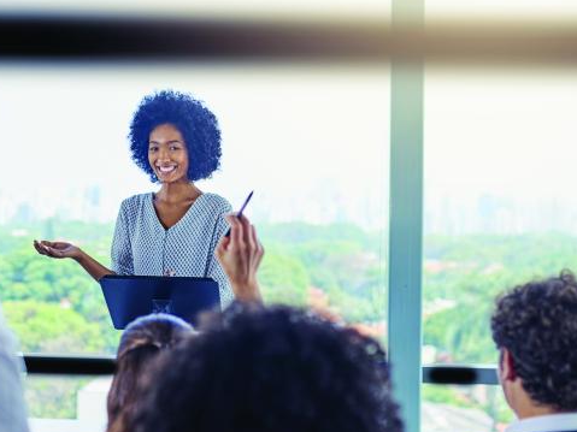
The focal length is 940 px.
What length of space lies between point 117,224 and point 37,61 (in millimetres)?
1066

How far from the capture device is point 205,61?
4280mm

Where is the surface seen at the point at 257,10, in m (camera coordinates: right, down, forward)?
(-0.14, -0.93, 4.26)

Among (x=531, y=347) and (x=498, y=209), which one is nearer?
(x=531, y=347)

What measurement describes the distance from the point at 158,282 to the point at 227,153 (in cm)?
136

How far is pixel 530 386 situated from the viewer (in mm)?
1735

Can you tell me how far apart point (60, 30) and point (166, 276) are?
164 cm

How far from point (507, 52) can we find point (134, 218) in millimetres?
1828

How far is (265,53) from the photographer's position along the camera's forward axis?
428cm

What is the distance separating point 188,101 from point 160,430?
307cm

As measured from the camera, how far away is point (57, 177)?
14.1ft

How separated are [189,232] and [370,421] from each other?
2686 mm

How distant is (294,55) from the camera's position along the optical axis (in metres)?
4.27

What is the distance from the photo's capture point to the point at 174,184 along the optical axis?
12.4 ft

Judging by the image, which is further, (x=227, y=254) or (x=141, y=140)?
(x=141, y=140)

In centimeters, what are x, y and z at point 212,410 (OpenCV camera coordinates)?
(-8, 20, 94)

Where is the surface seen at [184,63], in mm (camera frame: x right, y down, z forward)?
(-472, -697, 4285)

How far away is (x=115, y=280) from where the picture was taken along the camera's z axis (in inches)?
118

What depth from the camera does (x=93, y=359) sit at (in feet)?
13.1

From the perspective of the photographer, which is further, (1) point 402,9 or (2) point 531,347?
(1) point 402,9

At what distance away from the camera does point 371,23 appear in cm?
424
